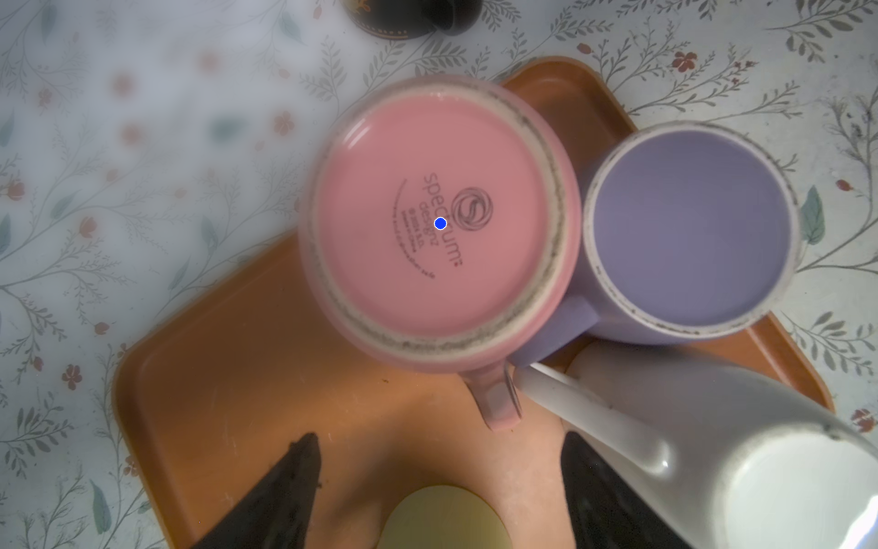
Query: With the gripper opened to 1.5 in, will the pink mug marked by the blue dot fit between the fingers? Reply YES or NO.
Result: NO.
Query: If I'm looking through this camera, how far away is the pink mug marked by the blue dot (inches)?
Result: 3.6
